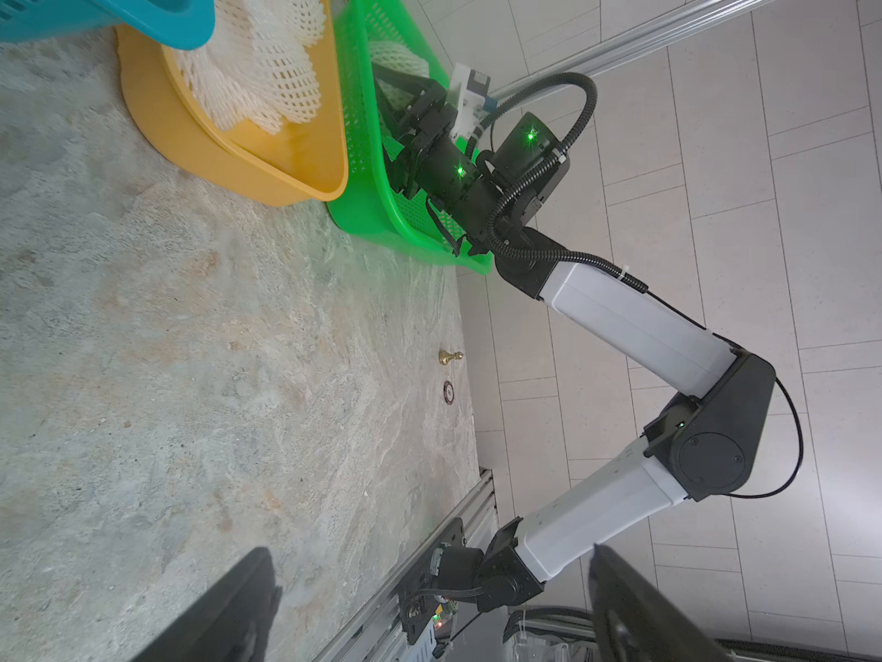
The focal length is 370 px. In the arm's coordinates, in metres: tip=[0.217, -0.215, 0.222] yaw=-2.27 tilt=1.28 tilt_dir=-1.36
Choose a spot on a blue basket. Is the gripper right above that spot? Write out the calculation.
Blue basket: pixel (176, 21)
Going straight down, the gripper lands at: (47, 536)
Offset right in the picture ≈ -0.057 m, after correcting for the viewing angle (in raw pixels, the point is right of the landing spot)
Offset up in the picture ≈ 0.197 m
Picture right, in the arm's axes = (cos(yaw), sin(yaw)) = (cos(-2.27), sin(-2.27)) = (-0.644, -0.765)
Picture up, in the arm's axes = (-sin(yaw), cos(yaw)) = (0.765, -0.644)
Move = offset right · picture right + offset up · picture up = -0.057 · (-0.644, -0.765) + 0.197 · (0.765, -0.644) = (0.187, -0.083) m
New position = tip + move = (0.217, -0.215) + (0.187, -0.083) = (0.404, -0.298) m
Length of the move = √(0.187² + (-0.083)²) = 0.205 m
Lined up (within 0.02 m)? 0.205 ≥ 0.02, so no
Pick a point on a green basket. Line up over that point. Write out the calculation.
Green basket: pixel (370, 212)
Going straight down, the gripper lands at: (47, 536)
Offset right in the picture ≈ 0.139 m
Offset up in the picture ≈ 0.266 m
Picture right, in the arm's axes = (cos(yaw), sin(yaw)) = (cos(-2.27), sin(-2.27)) = (-0.644, -0.765)
Picture up, in the arm's axes = (-sin(yaw), cos(yaw)) = (0.765, -0.644)
Move = offset right · picture right + offset up · picture up = 0.139 · (-0.644, -0.765) + 0.266 · (0.765, -0.644) = (0.114, -0.278) m
New position = tip + move = (0.217, -0.215) + (0.114, -0.278) = (0.331, -0.493) m
Length of the move = √(0.114² + (-0.278)²) = 0.300 m
Lined up before the move (within 0.02 m)? 0.300 ≥ 0.02, so no
